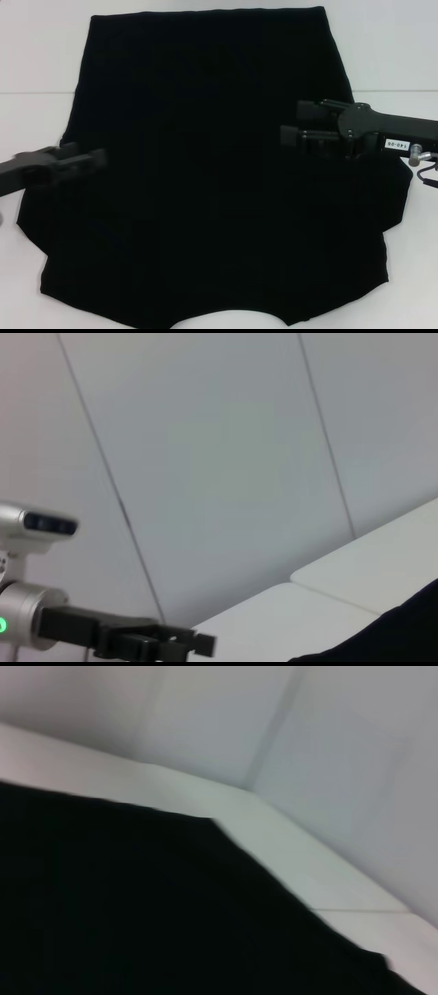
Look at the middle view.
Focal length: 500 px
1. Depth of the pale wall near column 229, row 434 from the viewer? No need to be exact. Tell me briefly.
Approximately 88 cm.
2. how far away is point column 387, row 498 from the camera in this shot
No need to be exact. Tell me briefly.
Approximately 101 cm.
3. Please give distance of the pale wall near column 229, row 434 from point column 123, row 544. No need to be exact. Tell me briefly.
My estimate is 26 cm.
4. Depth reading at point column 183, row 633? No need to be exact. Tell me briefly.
49 cm, roughly.
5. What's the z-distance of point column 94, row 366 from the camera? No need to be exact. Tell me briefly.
Roughly 78 cm from the viewpoint.
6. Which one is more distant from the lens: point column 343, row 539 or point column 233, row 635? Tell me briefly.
The more distant is point column 343, row 539.
